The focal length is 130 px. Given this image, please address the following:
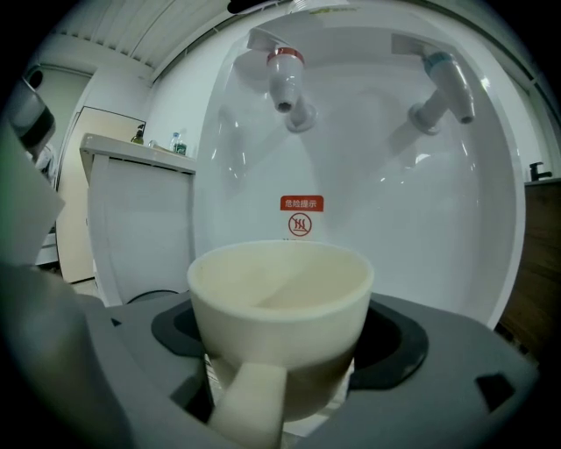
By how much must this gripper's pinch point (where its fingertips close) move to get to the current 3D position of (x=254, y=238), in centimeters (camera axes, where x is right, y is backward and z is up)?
(-1.7, -1.1, 3.9)

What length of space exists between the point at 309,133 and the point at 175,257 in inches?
27.10

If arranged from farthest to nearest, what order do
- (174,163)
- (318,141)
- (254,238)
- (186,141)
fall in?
(186,141) > (174,163) > (254,238) > (318,141)

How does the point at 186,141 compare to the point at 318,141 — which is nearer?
the point at 318,141

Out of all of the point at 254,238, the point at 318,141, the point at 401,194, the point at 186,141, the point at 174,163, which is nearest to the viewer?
the point at 401,194

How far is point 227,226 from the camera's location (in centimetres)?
12.6

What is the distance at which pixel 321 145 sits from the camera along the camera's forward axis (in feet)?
0.296

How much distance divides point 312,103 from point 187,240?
2.266ft

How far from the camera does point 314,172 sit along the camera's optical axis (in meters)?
0.093

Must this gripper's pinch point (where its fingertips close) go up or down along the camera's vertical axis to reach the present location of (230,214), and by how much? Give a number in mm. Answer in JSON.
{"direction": "up", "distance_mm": 61}

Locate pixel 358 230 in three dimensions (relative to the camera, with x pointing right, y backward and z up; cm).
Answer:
(5.3, -8.2, -0.5)

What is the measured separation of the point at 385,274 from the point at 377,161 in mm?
78

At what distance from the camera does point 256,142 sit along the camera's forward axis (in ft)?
0.362

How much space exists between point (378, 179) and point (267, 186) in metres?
0.083

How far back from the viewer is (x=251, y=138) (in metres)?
0.112

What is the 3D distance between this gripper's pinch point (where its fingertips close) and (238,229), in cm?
6.0

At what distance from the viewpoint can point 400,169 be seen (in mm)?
70

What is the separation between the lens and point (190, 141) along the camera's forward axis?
0.614 metres

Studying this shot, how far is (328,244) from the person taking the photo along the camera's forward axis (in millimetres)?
100

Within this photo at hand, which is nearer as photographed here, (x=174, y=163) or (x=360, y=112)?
(x=360, y=112)

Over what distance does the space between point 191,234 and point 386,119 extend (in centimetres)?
73.2

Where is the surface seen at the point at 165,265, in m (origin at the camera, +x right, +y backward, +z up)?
(-0.507, -0.455, -0.186)

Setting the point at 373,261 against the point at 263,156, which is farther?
the point at 263,156

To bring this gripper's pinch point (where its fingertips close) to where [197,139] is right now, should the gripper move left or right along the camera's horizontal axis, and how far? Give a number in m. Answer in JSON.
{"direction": "left", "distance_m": 0.459}

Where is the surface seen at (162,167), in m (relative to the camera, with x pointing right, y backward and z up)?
(-0.479, -0.405, 0.226)

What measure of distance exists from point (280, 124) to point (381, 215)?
0.110 m

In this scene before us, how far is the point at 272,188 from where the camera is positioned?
10.6 cm
